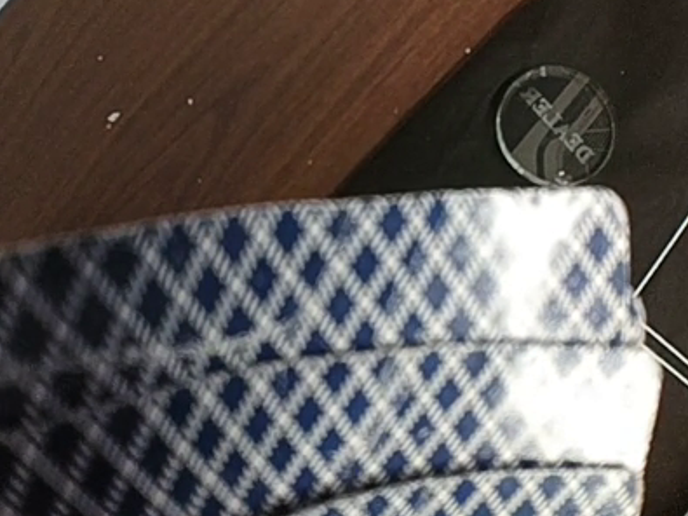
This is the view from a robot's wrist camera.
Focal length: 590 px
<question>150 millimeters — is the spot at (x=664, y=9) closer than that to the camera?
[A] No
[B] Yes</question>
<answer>A</answer>
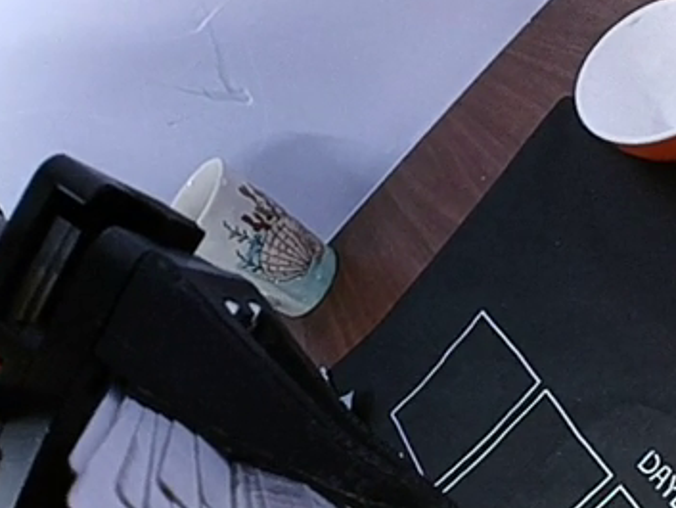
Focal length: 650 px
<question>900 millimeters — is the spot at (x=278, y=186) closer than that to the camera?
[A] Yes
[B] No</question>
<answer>A</answer>
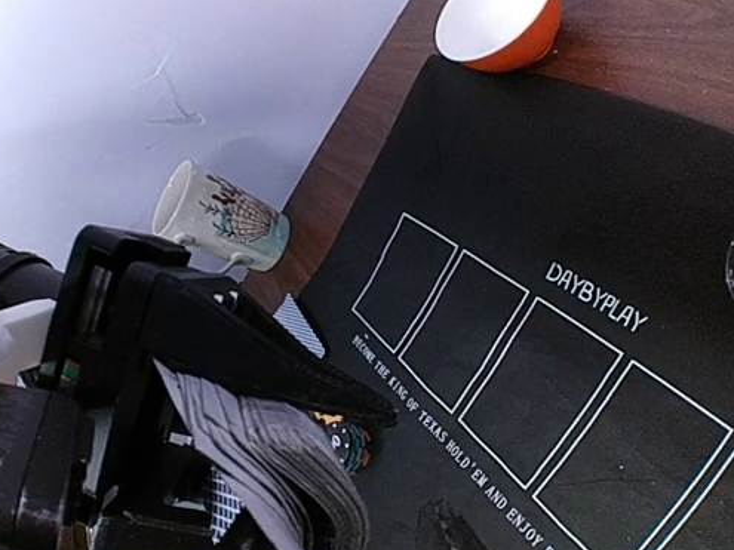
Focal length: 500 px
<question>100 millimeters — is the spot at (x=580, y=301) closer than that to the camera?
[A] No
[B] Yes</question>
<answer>A</answer>
